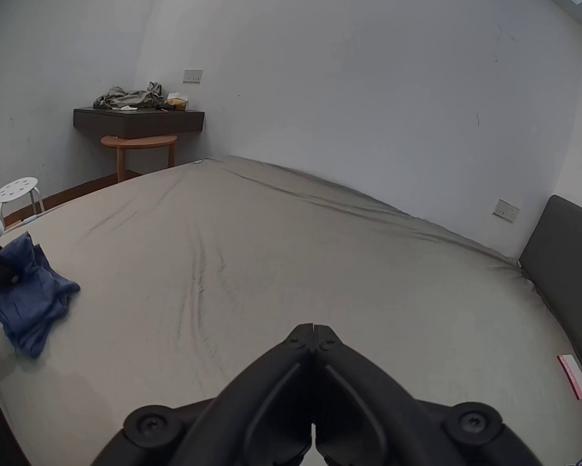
What depth would a depth sensor at the camera report for the surface at (303, 94) (mm)? Answer: 1147 millimetres
Distance from camera to the surface at (460, 258): does it exceed 600 millimetres? Answer: yes
Let me know the depth of the surface at (248, 147). (in mm) Answer: 1391 millimetres
